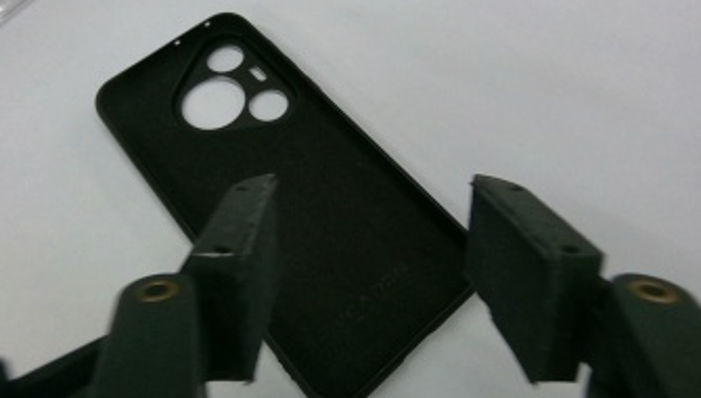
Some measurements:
range the case at <310, 235> to the point at <656, 133>	15.0cm
the point at <584, 340> depth value	7.4cm
estimated 3D distance, the point at <252, 97> to the point at <227, 40>	3.8cm
further back: the point at <195, 109> or the case at <310, 235>	The point at <195, 109>
depth reading for the point at <227, 40>	21.8cm
